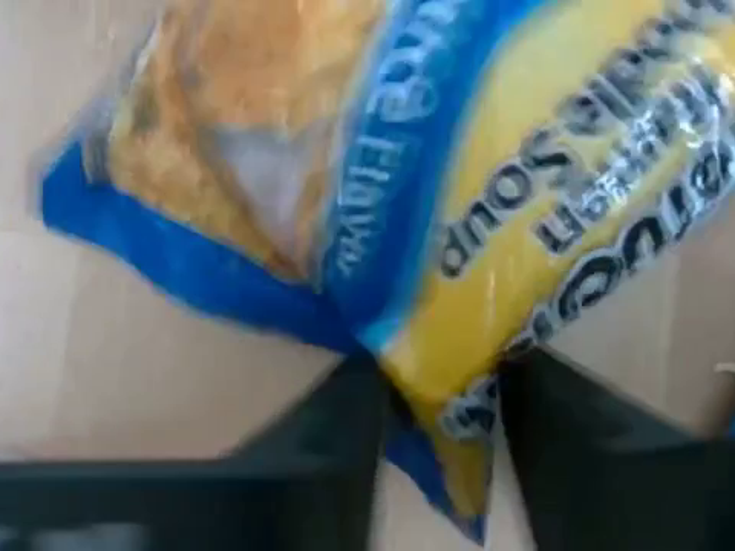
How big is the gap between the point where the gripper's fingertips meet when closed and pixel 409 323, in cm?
2.6

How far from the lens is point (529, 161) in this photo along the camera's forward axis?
0.259 feet

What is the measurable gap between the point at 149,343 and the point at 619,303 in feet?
0.353

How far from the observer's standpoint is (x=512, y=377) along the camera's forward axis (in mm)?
87

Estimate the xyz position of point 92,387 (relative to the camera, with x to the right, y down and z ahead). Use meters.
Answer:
(-0.062, 0.025, 0.113)

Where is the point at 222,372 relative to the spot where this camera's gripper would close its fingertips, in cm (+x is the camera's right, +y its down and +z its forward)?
(-4.7, 0.3, 0.4)

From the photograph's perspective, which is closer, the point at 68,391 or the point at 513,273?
the point at 513,273

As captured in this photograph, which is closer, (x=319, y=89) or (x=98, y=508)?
(x=98, y=508)

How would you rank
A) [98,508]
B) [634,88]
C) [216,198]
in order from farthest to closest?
[216,198], [634,88], [98,508]

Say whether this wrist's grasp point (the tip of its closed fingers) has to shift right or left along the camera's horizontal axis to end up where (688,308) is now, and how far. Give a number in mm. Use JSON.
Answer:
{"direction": "right", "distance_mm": 60}

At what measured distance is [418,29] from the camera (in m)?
0.080

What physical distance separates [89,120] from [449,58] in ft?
0.281

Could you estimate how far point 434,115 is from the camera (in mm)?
81

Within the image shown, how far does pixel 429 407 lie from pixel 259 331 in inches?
1.71

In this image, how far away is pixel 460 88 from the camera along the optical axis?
0.261 ft

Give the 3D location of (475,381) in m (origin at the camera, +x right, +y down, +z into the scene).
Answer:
(0.019, 0.018, 0.085)

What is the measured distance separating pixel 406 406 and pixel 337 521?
30 mm

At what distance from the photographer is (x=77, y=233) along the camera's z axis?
4.43 inches

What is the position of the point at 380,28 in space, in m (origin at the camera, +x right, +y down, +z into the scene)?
(0.002, -0.041, 0.082)

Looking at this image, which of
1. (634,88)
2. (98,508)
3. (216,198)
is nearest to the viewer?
(98,508)

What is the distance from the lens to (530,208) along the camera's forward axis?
0.079 m

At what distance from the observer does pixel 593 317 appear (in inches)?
4.42

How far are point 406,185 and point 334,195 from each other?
1.3 centimetres

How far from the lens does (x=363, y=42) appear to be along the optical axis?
84mm

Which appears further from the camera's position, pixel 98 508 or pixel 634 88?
pixel 634 88

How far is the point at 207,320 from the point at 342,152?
5.2 cm

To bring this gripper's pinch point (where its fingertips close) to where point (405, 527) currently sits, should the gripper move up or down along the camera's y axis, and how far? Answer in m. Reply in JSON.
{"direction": "down", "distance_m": 0.037}
